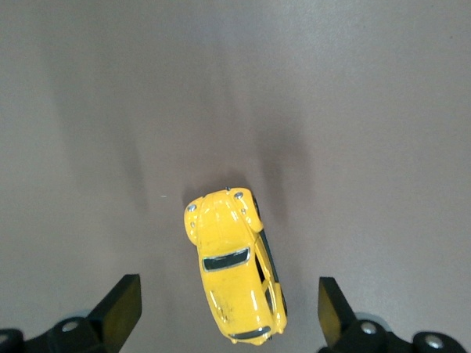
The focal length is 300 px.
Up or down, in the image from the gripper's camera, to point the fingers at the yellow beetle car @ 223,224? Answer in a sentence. Going by the hand-eye camera, the hand must shift toward the yellow beetle car @ 223,224 up.
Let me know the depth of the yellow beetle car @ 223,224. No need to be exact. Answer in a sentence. The yellow beetle car @ 223,224 lies at roughly 18 cm from the camera.
